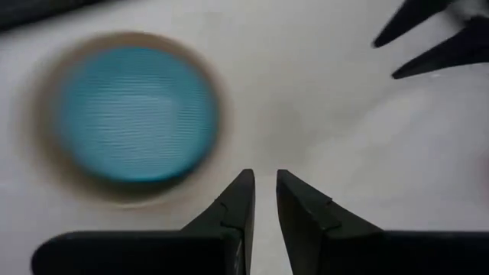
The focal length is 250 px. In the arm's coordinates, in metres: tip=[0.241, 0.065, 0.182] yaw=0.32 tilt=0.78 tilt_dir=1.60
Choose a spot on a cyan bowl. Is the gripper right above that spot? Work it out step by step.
Cyan bowl: pixel (137, 113)
Where the gripper would land: (210, 219)
Offset right in the picture ≈ -0.084 m
Offset up in the picture ≈ 0.092 m
Picture right, in the arm's axes = (cos(yaw), sin(yaw)) = (cos(0.32), sin(0.32)) = (0.949, 0.315)
Picture up, in the arm's axes = (-sin(yaw), cos(yaw)) = (-0.315, 0.949)
Move = offset right × picture right + offset up × picture up = -0.084 × (0.949, 0.315) + 0.092 × (-0.315, 0.949) = (-0.109, 0.061) m
New position = tip + move = (0.241, 0.065) + (-0.109, 0.061) = (0.132, 0.126) m
Length of the move = √((-0.109)² + 0.061²) = 0.125 m
Lined up (within 0.02 m)? 0.125 ≥ 0.02, so no
